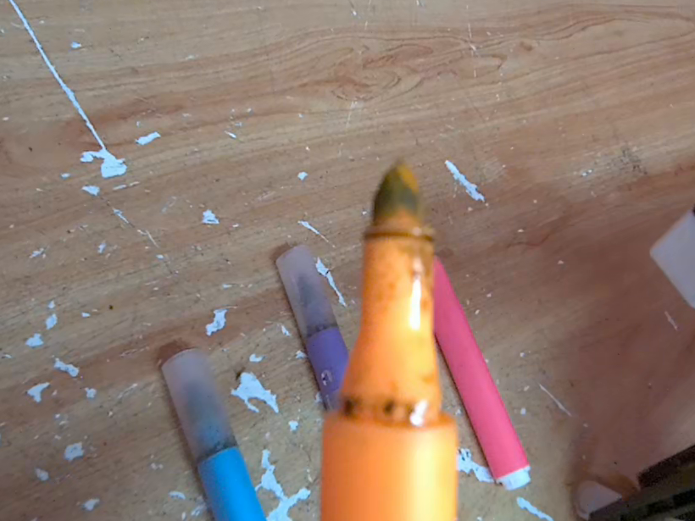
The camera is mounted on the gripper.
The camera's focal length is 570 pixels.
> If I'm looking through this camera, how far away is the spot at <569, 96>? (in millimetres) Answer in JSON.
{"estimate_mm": 378}
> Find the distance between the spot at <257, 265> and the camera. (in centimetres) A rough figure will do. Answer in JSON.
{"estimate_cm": 24}
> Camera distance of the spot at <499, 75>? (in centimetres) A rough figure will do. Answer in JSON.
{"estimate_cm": 36}
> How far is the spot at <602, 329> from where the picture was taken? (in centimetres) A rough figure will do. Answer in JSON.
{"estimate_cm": 29}
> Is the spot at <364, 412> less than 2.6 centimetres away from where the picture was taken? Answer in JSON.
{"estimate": false}
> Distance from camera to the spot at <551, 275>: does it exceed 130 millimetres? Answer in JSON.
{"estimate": true}
